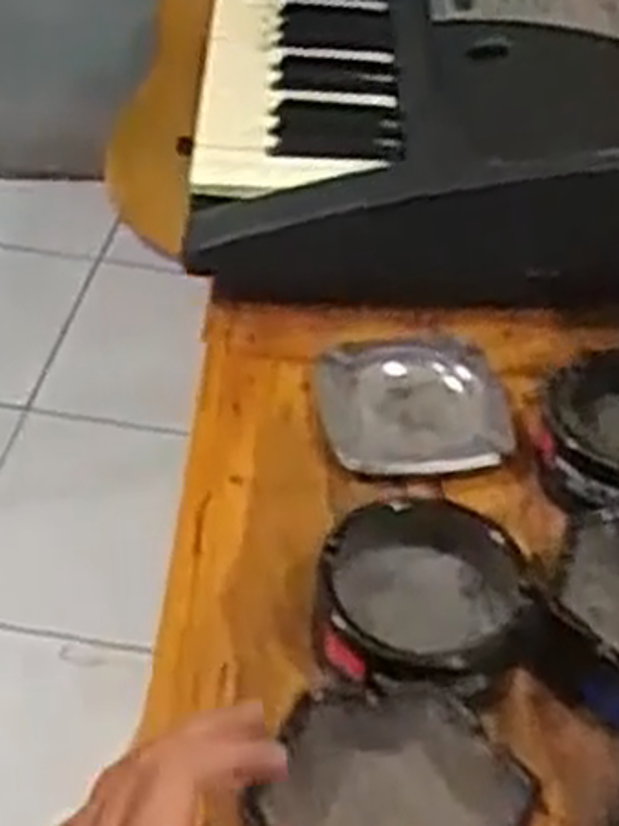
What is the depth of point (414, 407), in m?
0.79
